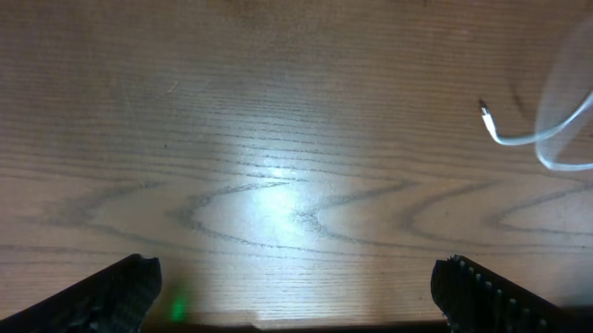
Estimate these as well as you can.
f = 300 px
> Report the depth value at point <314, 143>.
9.7 inches
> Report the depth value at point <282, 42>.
8.2 inches
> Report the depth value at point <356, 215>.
11.2 inches
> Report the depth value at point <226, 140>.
9.3 inches
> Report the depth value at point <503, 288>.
2.7 inches
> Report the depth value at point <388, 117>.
9.5 inches
